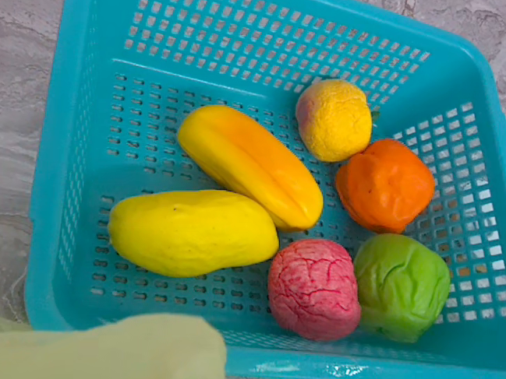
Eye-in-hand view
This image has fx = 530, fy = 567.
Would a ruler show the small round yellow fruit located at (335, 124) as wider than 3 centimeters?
yep
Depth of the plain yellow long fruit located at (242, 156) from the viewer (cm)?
39.7 centimeters
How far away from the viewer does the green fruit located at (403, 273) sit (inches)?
15.3 inches
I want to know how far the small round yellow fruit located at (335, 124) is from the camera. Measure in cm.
43.0 centimeters
